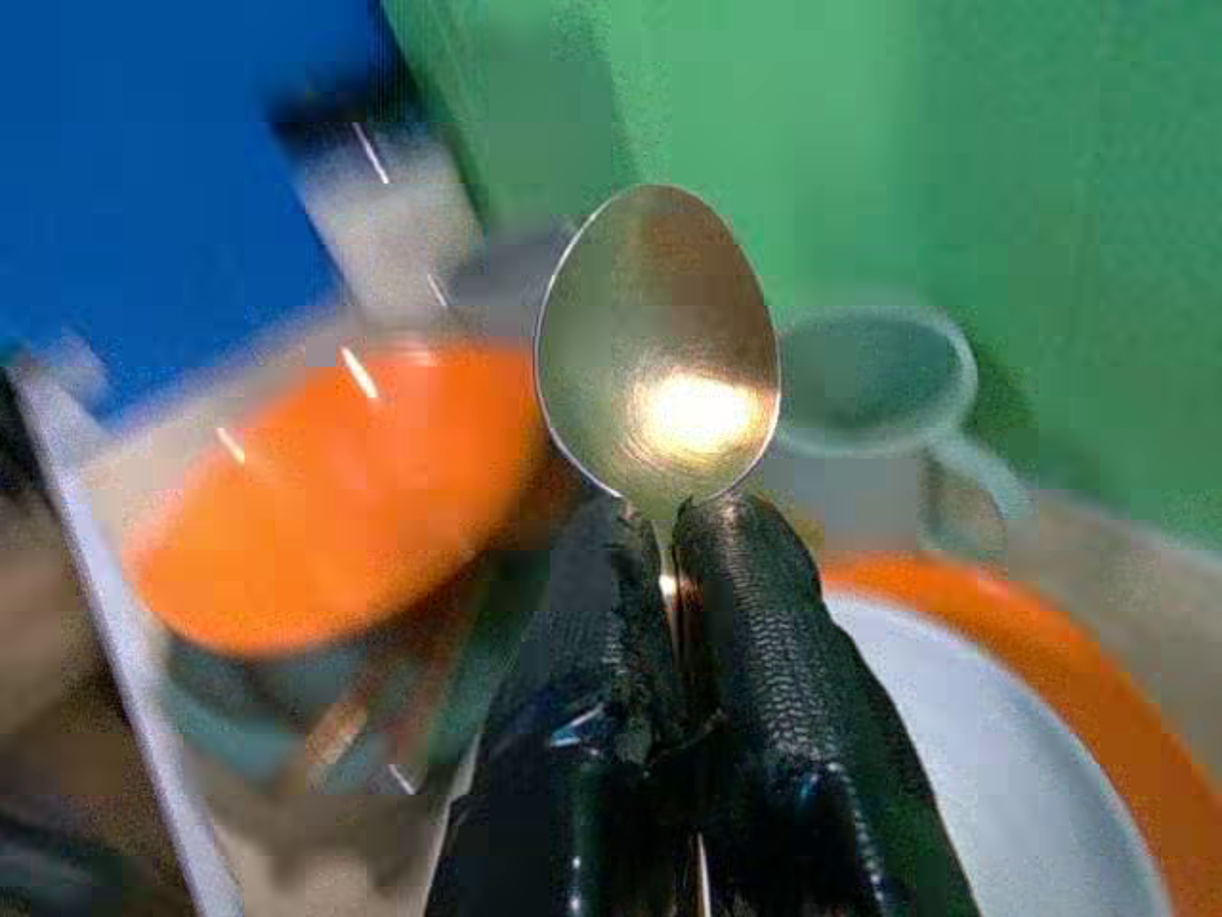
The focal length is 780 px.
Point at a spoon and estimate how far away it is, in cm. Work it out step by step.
Pixel: (659, 373)
Edges: (542, 407), (762, 297)
Size in the image = sqrt((762 - 542)^2 + (407 - 297)^2) = 246 px
Actual size ≈ 4.1 cm
Distance = focal length * actual size / size in the image = 780 * 4.1 / 246 = 13.0 cm
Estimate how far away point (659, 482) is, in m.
0.12
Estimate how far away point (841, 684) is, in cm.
6.5
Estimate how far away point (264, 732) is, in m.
0.31
